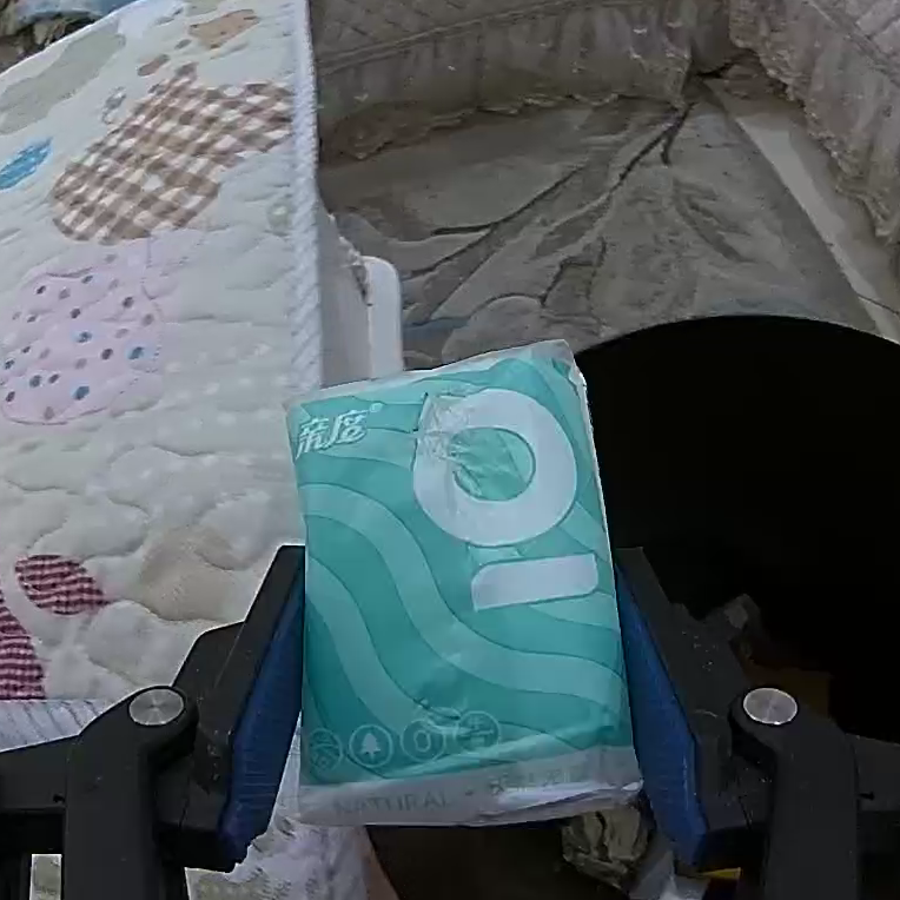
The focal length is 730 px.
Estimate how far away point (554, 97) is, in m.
1.026
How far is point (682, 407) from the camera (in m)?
0.219
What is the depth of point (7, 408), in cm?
23.5
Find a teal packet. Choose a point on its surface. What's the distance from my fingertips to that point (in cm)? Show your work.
Where the fingertips would meet: at (453, 586), depth: about 12.9 cm
Teal packet: at (464, 661), depth: about 9.5 cm
Forward = object depth - fingertip depth = 9.5 - 12.9 = -3.4 cm
Right of the fingertips: about 0.1 cm
Down from the fingertips: about 0.2 cm
Distance = sqrt(forward^2 + right^2 + down^2) = sqrt((-3.4)^2 + 0.1^2 + 0.2^2) = 3.4 cm
